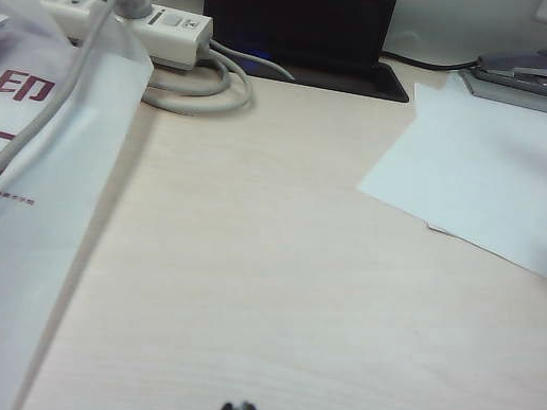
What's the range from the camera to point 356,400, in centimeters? 23.7 cm
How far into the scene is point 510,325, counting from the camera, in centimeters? 29.9 cm
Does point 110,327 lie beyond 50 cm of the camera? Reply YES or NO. NO
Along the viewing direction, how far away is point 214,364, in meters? 0.238 m
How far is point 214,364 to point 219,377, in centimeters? 0.7 cm
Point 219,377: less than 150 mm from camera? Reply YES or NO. NO
